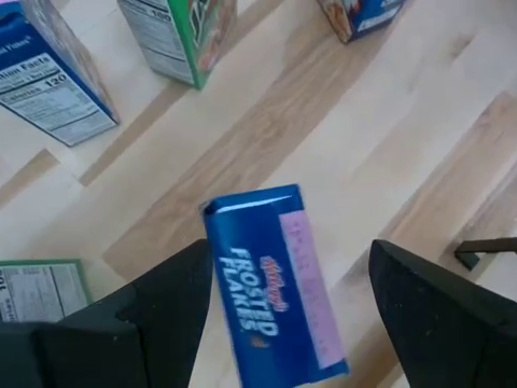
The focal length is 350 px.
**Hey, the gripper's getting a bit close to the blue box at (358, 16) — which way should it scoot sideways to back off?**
left

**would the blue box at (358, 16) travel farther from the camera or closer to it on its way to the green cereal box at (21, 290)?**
closer

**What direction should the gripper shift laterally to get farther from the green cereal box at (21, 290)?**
right

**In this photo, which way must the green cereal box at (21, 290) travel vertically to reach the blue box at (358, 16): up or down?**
up

